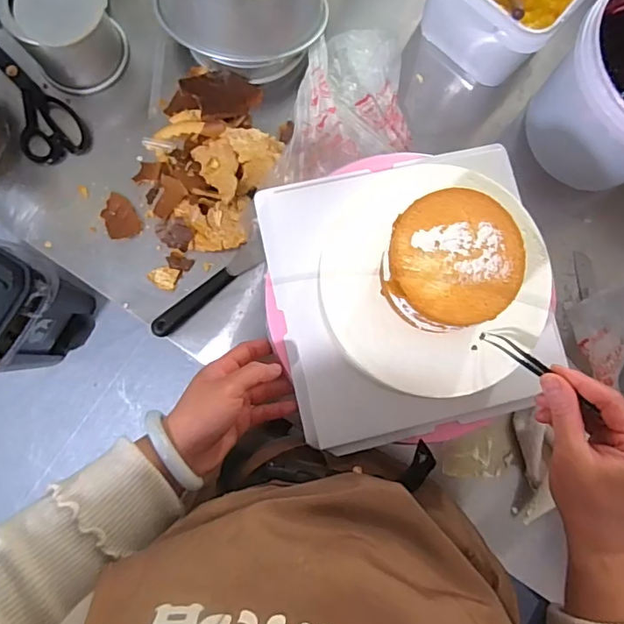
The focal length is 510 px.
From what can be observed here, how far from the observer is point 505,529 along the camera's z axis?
0.621 m

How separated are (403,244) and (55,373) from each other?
1.221m

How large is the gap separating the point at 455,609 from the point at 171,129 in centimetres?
58.8

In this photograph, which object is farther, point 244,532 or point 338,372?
point 338,372

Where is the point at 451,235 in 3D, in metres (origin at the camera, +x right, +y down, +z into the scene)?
(0.100, -0.055, 0.354)

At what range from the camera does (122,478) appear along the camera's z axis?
0.414m

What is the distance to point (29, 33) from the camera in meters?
0.561

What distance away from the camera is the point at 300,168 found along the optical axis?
611mm

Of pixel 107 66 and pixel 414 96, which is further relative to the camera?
pixel 414 96

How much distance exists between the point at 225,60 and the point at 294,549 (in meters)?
0.533

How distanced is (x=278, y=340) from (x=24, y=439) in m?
1.124

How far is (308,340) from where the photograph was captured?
501 millimetres

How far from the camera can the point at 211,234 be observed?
633 millimetres

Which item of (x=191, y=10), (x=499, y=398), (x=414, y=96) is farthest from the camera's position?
(x=414, y=96)

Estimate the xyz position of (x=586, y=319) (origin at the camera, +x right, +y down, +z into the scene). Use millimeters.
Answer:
(318, 8, 571)

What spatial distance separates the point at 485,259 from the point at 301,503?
213 mm

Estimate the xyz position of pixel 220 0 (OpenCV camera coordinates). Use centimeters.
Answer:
(-10.0, -34.3, 54.9)

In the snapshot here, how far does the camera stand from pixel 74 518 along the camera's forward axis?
395 millimetres

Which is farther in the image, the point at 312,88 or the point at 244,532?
the point at 312,88

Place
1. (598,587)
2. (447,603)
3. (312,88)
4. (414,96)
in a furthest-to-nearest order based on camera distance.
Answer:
(414,96), (312,88), (598,587), (447,603)

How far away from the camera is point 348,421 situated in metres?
0.492

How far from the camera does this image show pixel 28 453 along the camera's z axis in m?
1.360

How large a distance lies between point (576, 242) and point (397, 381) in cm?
38.9
